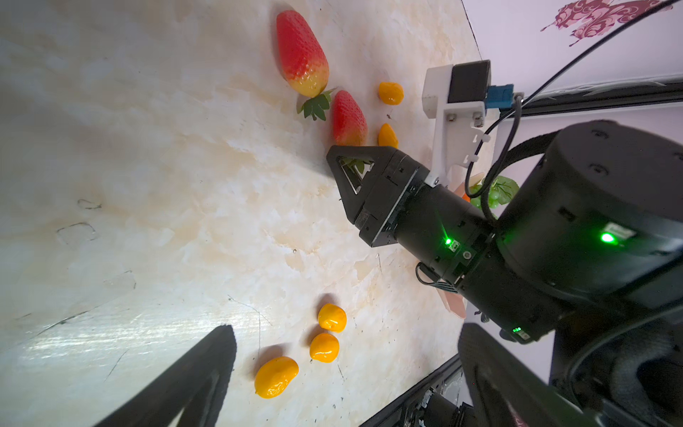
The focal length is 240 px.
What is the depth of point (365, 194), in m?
0.19
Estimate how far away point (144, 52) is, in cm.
13.6
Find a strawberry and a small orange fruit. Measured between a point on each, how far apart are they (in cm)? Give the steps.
Strawberry: pixel (349, 126), depth: about 23.1 cm
Small orange fruit: pixel (326, 343), depth: about 25.1 cm
Gap in the image plane: about 20.8 cm
Depth gap = 25.1 - 23.1 = 2.0 cm
Straight-line distance = sqrt(gap in the image plane^2 + depth gap^2) = sqrt(20.8^2 + 2.0^2) = 20.9 cm
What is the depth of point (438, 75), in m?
0.19
